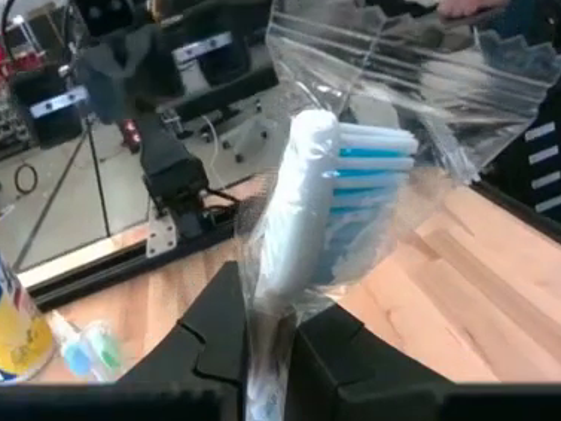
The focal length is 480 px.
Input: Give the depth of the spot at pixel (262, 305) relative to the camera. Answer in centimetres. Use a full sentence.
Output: The distance between the lens and the spot at pixel (262, 305) is 9 centimetres.
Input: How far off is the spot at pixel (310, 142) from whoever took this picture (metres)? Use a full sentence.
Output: The camera is separated from the spot at pixel (310, 142) by 0.07 metres.
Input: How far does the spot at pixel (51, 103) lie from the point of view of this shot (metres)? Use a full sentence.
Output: The camera is separated from the spot at pixel (51, 103) by 0.35 metres.
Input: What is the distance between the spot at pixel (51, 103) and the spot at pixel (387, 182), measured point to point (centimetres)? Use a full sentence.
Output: The Euclidean distance from the spot at pixel (51, 103) to the spot at pixel (387, 182) measures 34 centimetres.
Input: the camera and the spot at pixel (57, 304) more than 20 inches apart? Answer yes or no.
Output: yes
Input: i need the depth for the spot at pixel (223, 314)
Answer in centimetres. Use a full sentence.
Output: The spot at pixel (223, 314) lies at roughly 8 centimetres from the camera.
